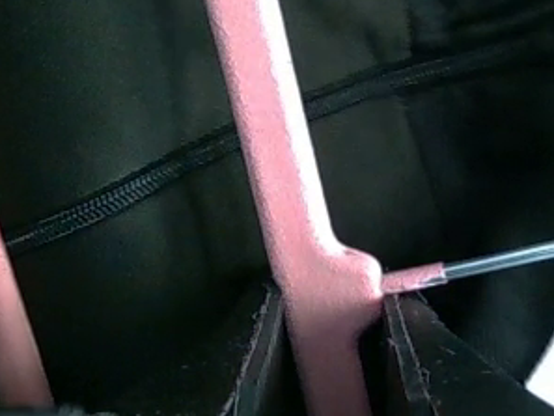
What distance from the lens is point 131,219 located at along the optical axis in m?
0.13

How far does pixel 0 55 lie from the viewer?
0.403ft

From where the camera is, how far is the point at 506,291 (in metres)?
0.14

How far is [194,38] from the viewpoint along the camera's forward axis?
13.0cm

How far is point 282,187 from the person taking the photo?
0.397 feet

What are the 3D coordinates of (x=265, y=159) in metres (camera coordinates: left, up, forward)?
(0.002, 0.008, 0.120)

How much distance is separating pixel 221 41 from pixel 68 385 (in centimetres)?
6.8

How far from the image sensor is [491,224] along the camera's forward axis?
143mm

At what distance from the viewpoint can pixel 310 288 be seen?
0.12 m

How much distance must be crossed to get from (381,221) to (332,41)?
36 millimetres

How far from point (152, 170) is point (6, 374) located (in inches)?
1.71

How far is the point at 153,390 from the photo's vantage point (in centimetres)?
8.7

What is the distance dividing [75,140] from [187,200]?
0.02 meters

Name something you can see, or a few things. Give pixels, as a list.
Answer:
- pink plastic hanger (235, 77)

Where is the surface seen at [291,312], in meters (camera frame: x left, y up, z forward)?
(-0.003, -0.018, 0.124)
